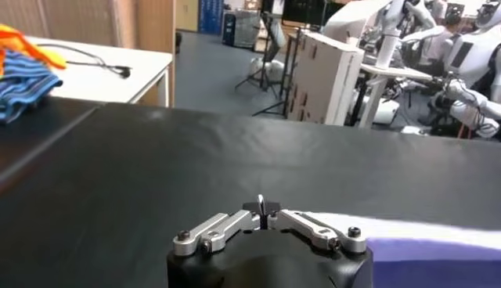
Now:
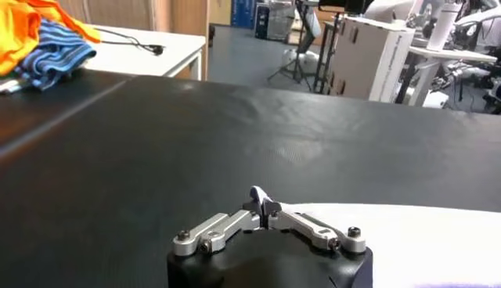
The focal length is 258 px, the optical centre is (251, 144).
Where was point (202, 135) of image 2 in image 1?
[172, 167]
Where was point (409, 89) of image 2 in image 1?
[365, 97]
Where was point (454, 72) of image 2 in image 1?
[401, 84]
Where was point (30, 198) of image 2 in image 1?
[12, 243]
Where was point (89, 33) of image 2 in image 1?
[54, 59]
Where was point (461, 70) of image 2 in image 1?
[407, 83]
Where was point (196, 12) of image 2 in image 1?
[161, 23]
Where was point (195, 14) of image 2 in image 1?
[160, 26]
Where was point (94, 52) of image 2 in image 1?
[60, 82]
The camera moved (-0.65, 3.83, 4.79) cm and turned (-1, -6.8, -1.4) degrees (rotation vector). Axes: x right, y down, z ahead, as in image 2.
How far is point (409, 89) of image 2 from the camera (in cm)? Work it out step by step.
Same point in image 1: (365, 97)
Lens distortion: small
With the camera's turn undone = (365, 97) rotated by (1, 6.8, 1.4) degrees = (406, 93)
Disparity in y = 93 - 89 = 4 px, too small to triangulate
Estimated depth ≈ 250.5 cm
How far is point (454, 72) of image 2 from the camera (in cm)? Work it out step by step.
Same point in image 1: (401, 84)
Lens distortion: small
With the camera's turn undone = (401, 84) rotated by (1, 6.8, 1.4) degrees = (448, 78)
Disparity in x = 448 - 454 = -6 px, too small to triangulate
Estimated depth ≈ 183.4 cm
